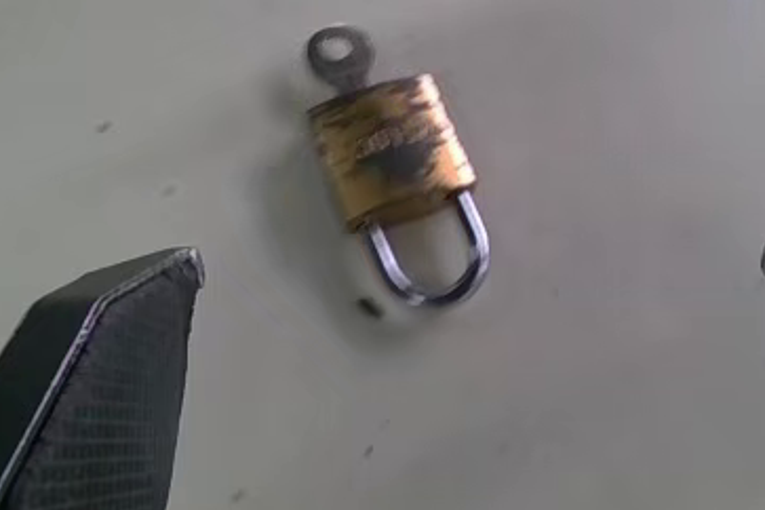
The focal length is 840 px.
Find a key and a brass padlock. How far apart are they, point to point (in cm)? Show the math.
Key: at (342, 55), depth ≈ 15.1 cm
Brass padlock: at (393, 150), depth ≈ 13.8 cm
Difference across the image ≈ 2.1 cm
Depth difference = 15.1 - 13.8 = 1.3 cm
Total distance = sqrt(difference across the image^2 + depth difference^2) = sqrt(2.1^2 + 1.3^2) = 2.5 cm
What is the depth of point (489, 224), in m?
0.141
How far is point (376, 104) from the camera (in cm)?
14.1
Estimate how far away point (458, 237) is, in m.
0.141
